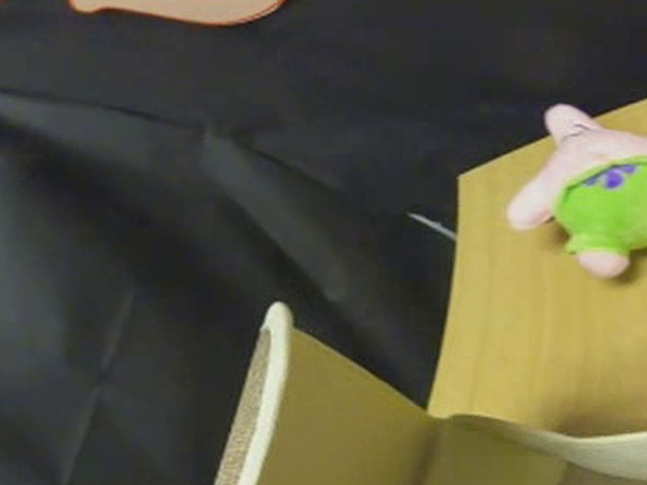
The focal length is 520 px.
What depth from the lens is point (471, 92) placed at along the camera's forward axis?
663mm

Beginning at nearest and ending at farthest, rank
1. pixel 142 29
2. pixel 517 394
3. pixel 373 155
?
pixel 517 394, pixel 142 29, pixel 373 155

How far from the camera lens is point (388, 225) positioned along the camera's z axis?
98.5 cm

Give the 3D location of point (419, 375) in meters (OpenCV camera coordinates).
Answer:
(0.196, 0.285, 0.977)

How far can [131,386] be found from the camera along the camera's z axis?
27.58 inches

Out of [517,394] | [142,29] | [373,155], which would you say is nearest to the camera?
[517,394]

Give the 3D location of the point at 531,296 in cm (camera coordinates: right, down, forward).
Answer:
(21.2, 4.7, 49.5)

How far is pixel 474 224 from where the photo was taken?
0.63 meters

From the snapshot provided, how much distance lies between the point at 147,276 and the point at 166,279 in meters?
0.03

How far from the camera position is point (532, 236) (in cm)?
52.8

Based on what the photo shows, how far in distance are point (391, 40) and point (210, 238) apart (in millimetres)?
481

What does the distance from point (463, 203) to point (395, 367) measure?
461 millimetres

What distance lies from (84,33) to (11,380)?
1.956 ft

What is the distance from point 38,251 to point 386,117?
55.9 cm

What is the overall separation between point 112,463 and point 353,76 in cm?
73.0

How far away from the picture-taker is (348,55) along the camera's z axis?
0.66 metres

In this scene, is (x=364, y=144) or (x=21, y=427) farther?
(x=364, y=144)

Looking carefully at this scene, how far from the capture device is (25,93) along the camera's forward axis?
2.448 ft

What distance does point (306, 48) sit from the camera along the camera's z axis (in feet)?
2.15

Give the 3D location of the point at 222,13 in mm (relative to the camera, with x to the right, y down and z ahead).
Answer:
(-100, -350, 604)

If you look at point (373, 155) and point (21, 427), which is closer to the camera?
point (21, 427)

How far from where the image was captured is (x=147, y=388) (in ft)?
2.34

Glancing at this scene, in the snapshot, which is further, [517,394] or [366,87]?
[366,87]
